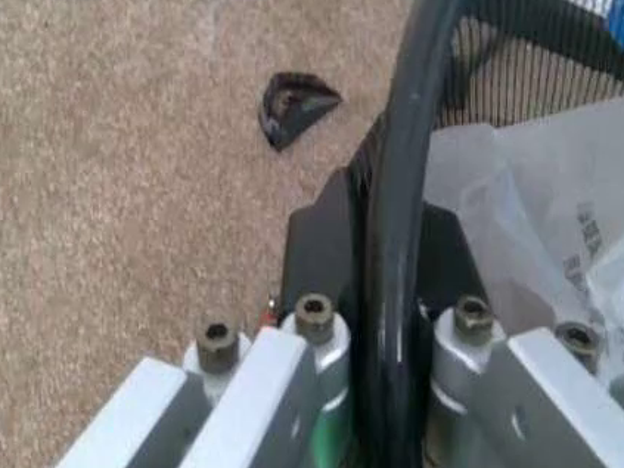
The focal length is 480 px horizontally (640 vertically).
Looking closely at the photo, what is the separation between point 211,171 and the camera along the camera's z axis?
365 mm

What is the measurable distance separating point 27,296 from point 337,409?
291mm

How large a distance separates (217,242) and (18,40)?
177 mm

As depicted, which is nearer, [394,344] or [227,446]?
[227,446]

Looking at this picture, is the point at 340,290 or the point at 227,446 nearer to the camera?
the point at 227,446

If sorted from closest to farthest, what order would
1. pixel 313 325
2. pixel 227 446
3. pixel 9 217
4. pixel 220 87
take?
pixel 227 446, pixel 313 325, pixel 9 217, pixel 220 87

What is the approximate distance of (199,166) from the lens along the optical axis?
362 millimetres

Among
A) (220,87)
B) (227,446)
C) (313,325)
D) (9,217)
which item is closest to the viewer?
(227,446)

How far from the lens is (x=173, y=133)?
1.185 ft

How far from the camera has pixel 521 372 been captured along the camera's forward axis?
0.251 feet

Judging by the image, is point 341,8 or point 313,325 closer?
point 313,325

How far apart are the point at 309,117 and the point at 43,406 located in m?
0.241

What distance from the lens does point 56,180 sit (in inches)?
13.05

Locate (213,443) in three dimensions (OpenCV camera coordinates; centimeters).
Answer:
(-1.4, 2.2, 6.8)

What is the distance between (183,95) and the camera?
0.368 meters

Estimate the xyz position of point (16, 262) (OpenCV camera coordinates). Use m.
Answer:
(-0.192, 0.014, 0.316)

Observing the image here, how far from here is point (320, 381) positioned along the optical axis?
8.9 cm

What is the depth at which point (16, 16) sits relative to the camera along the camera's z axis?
34.0 cm

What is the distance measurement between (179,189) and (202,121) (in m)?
0.045

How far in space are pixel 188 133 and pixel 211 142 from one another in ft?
0.060

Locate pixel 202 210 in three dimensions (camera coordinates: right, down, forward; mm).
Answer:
(-80, -13, 358)

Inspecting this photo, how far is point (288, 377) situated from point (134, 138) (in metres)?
0.310

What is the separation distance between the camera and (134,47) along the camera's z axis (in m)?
0.362
